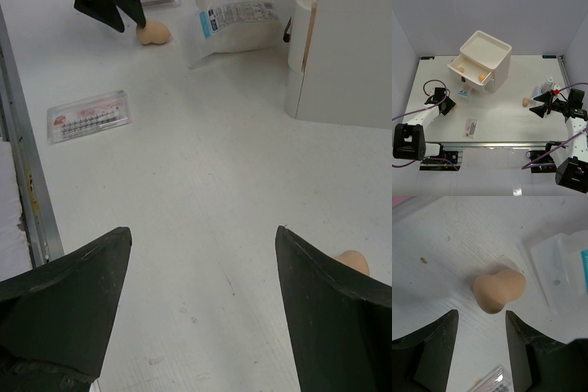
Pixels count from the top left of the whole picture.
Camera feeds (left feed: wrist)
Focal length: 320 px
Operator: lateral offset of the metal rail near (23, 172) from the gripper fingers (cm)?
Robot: Left 26.1 centimeters
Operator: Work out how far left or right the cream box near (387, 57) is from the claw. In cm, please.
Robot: Right 18.6 centimeters
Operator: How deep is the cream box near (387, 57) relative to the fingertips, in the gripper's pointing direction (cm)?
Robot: Approximately 24.8 centimeters
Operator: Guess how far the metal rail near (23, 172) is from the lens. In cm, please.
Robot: Approximately 43.9 centimeters
